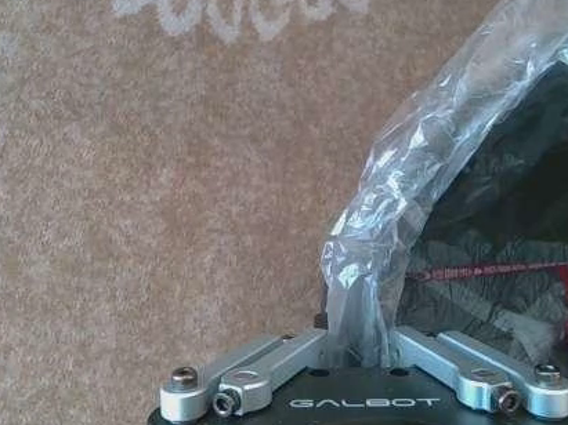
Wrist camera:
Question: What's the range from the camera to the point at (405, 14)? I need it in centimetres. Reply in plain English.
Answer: Roughly 54.3 cm from the viewpoint.

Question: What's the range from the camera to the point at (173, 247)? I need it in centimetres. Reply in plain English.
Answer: Roughly 47.1 cm from the viewpoint.

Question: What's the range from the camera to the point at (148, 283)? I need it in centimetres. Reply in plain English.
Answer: Roughly 46.3 cm from the viewpoint.

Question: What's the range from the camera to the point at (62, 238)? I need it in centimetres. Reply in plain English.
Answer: Roughly 46.0 cm from the viewpoint.

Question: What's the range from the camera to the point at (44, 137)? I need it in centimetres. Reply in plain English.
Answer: Roughly 47.2 cm from the viewpoint.

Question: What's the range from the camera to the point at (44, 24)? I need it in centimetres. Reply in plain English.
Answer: Roughly 49.0 cm from the viewpoint.

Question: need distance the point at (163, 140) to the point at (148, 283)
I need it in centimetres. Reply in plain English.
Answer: Best guess: 12.5 cm.

